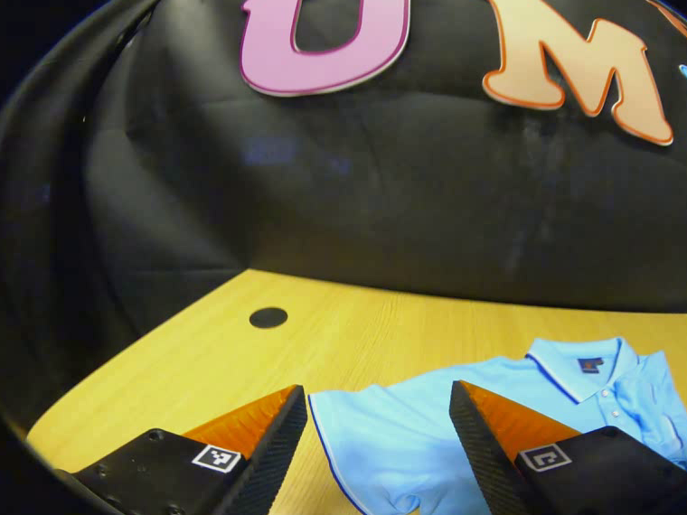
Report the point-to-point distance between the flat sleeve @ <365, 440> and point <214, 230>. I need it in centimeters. 42.6 cm
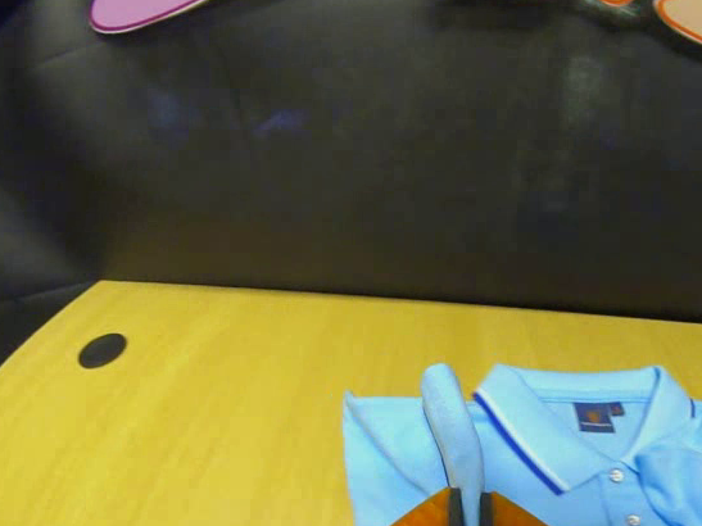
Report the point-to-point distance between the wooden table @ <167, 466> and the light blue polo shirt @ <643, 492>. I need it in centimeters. 26.7 cm
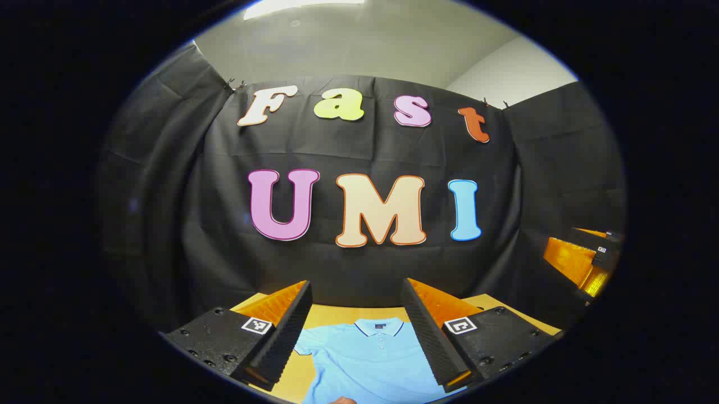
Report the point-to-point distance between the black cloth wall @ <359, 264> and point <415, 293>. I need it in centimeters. 53.1 cm
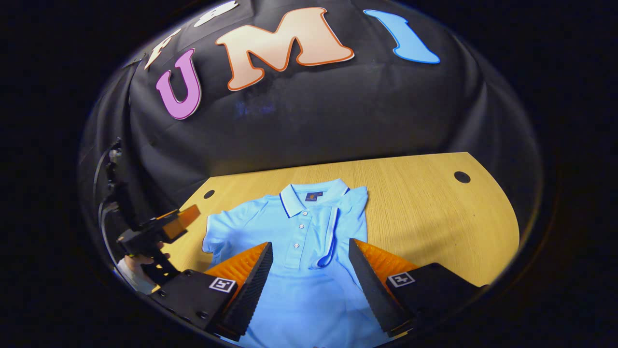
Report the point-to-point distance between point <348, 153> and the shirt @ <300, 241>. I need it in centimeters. 31.0 cm
